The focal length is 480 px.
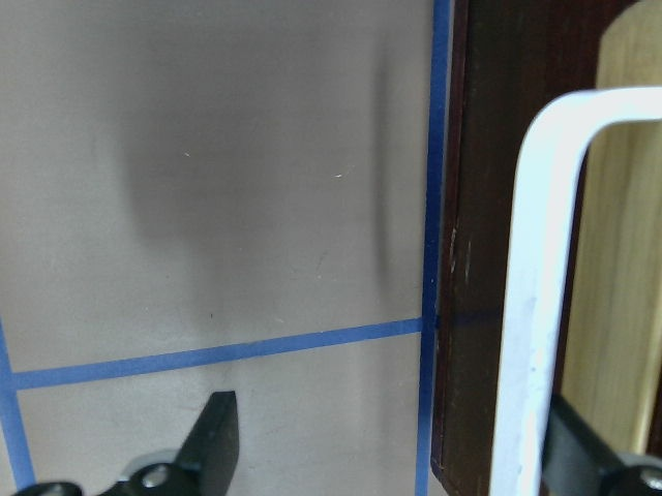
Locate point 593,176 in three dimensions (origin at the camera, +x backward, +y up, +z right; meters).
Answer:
(-0.156, 0.024, 0.085)

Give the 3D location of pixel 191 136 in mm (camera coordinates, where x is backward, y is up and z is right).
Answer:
(-240, 57, -71)

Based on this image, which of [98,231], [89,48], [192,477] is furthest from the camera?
[98,231]

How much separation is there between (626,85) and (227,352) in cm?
22.5

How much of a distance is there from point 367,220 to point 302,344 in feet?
0.274

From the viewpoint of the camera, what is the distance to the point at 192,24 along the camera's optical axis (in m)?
0.228

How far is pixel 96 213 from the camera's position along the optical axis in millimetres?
236

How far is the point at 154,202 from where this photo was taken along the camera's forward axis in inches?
9.56

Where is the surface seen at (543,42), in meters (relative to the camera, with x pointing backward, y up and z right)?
(-0.203, 0.088, 0.089)

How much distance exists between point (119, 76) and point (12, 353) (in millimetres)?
148

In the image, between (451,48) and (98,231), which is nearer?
(98,231)

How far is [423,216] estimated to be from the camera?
290mm

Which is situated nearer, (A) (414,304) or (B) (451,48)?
(B) (451,48)

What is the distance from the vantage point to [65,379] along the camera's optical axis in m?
0.251

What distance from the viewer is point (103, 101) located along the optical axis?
0.225 m

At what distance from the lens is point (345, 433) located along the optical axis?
1.020ft

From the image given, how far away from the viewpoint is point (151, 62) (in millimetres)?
227

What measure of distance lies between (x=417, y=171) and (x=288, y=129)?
0.080 metres

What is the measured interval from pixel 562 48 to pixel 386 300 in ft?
0.537

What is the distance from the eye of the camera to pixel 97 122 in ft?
0.744

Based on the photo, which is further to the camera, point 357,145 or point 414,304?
point 414,304

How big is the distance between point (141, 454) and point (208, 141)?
180 mm

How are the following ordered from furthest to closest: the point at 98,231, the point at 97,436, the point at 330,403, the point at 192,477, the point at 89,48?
the point at 330,403, the point at 97,436, the point at 98,231, the point at 89,48, the point at 192,477
